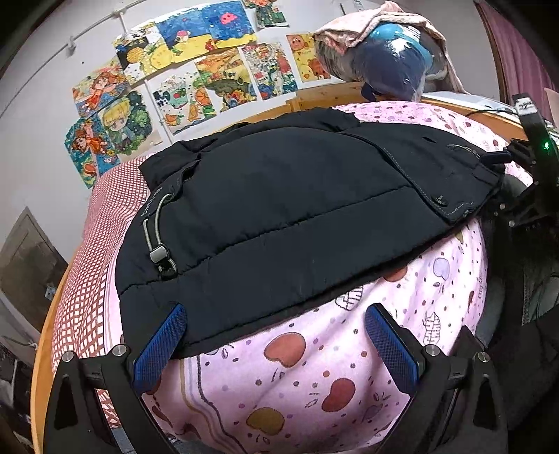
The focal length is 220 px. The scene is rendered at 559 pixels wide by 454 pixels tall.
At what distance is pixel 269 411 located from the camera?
82 mm

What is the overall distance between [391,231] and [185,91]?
1.194 m

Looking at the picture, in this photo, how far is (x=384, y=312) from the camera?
92 mm

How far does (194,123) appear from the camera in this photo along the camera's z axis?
957 mm

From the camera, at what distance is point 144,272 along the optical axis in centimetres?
11.7

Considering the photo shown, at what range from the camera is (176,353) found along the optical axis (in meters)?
0.096

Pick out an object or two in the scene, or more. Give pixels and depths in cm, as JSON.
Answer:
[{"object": "dozen coloured drawings", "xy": [195, 70], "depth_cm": 79.9}, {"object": "red-and-white check cover", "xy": [104, 217], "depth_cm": 33.1}, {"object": "metal toggle", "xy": [159, 251], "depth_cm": 11.6}]

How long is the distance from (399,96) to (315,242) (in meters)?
0.715

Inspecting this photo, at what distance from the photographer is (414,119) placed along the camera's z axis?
1.172 feet

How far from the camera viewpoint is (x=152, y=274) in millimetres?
117

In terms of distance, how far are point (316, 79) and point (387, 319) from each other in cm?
153.2

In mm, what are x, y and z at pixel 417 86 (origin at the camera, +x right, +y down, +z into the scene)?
(446, -493, 427)

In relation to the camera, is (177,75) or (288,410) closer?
(288,410)

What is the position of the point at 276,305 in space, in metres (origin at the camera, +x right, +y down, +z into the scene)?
(0.000, 0.031, 0.104)

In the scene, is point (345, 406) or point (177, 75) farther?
point (177, 75)

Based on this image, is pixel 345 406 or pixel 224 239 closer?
pixel 345 406

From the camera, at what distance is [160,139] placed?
35.80 inches

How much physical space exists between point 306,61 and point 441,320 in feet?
5.001
